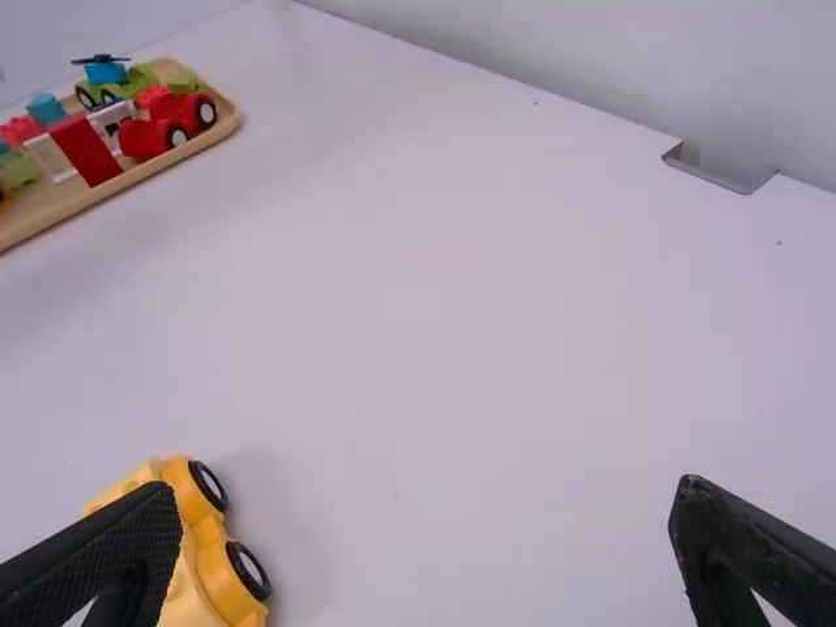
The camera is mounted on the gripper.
Needed: the hand-frame displacement taking the fingertips to the car @ (218, 587). Use cm. -> 7.6 left, 10.0 down and 5.6 forward
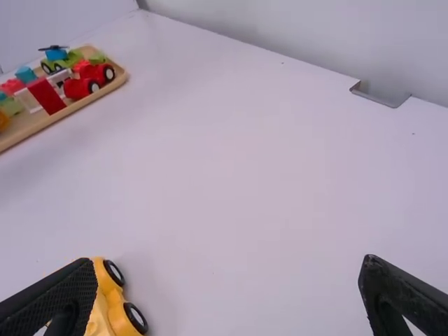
Needed: the hand-frame displacement taking the fingertips to the yellow car @ (115, 316). Use cm. -> 7.9 left, 10.7 down and 6.0 forward
